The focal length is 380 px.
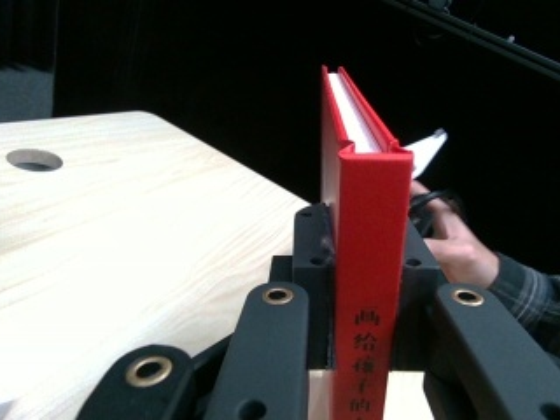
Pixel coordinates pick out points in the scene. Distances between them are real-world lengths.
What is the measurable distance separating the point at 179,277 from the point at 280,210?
0.205m

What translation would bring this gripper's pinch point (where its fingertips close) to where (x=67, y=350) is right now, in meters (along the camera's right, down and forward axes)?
(-0.162, 0.087, 0.155)

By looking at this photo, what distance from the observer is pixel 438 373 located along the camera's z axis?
0.072m

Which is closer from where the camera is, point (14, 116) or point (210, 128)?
point (210, 128)

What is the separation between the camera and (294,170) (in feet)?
4.744

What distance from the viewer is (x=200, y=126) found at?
162.6 cm

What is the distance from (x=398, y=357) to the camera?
7.9cm

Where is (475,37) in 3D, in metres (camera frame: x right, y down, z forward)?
(0.544, -0.482, 1.008)

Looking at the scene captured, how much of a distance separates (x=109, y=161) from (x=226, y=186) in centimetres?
14.6

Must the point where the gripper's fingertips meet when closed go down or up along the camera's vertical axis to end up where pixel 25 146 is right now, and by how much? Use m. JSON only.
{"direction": "up", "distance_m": 0.079}

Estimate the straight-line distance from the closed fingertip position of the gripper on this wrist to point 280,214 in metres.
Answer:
0.410

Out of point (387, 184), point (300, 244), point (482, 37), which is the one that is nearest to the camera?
point (387, 184)

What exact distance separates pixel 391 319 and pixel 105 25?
166.3cm

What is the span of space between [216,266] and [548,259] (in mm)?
1124

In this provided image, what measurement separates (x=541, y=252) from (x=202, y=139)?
1324 mm

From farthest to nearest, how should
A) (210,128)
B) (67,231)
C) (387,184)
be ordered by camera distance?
(210,128) → (67,231) → (387,184)

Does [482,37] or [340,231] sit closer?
[340,231]

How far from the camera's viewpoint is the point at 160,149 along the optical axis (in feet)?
1.826

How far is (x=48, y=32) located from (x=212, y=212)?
2.349m

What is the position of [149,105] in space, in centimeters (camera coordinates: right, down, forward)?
(-56.5, -45.6, 171.8)

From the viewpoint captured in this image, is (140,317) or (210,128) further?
(210,128)

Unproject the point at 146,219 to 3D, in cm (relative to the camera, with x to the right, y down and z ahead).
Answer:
(-13.9, 1.0, 41.2)

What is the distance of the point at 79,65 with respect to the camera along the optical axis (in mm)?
1448

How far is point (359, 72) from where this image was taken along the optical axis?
1.228 meters

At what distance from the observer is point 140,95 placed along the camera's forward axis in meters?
1.658

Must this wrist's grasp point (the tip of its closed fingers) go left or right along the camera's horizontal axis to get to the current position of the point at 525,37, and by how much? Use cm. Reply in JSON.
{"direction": "right", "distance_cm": 64.5}

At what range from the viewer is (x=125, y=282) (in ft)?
1.091
